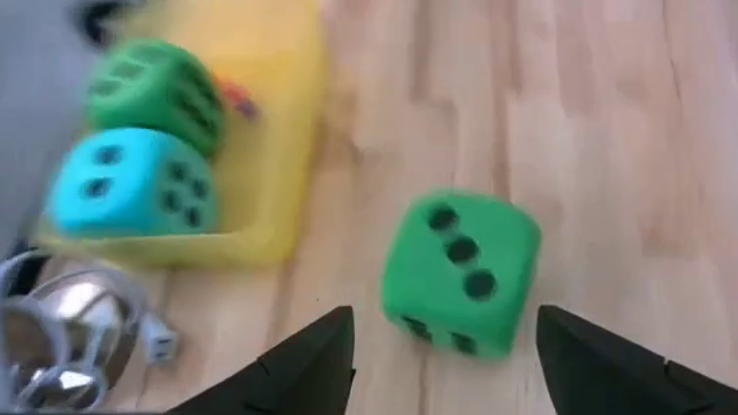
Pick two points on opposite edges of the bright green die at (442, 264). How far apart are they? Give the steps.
True size ≈ 7.4 cm
Opposite edges: (391, 249), (527, 289)
Apparent size = √((527 − 391)² + (289 − 249)²) = 142 px
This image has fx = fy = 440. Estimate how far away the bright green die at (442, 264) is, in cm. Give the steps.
Depth = focal length × true size ÷ apparent size = 440 × 7.4 ÷ 142 = 22.9 cm
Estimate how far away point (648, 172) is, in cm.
31.4
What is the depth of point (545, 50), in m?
0.380
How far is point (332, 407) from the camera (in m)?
0.086
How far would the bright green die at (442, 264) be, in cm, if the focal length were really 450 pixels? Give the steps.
Depth = focal length × true size ÷ apparent size = 450 × 7.4 ÷ 142 = 23.5 cm
